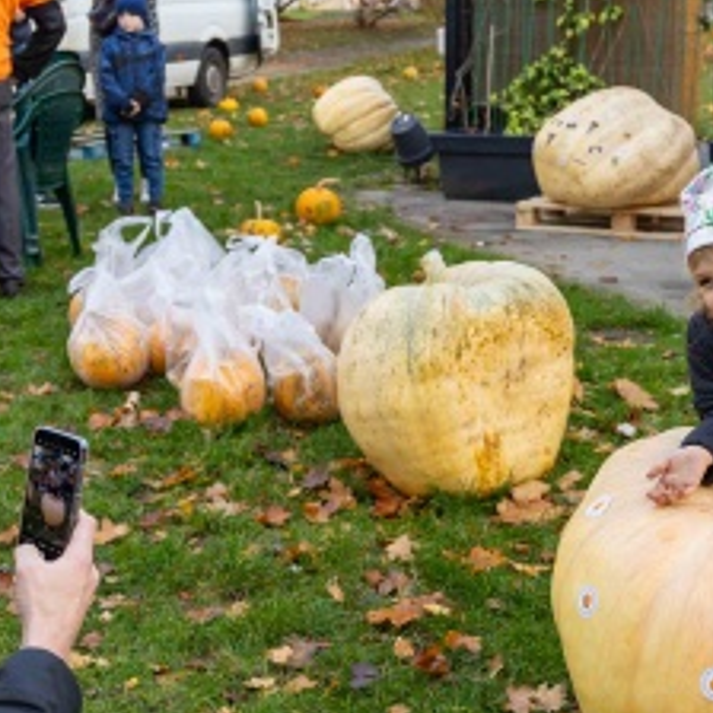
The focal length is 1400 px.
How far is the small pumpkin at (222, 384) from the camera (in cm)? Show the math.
Edges: (176, 388), (266, 388)
Physical span ≈ 36.3 cm
Apparent span = 266 - 176 = 90 px
Depth = focal length * physical span / apparent span = 1400 * 36.3 / 90 = 564.7 cm
